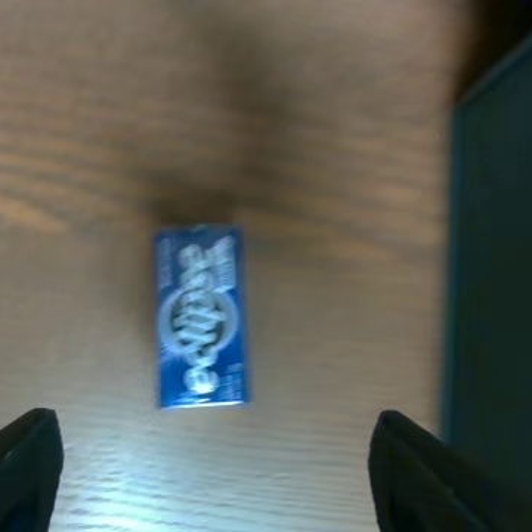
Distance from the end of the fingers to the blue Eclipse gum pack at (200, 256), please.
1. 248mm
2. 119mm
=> 2
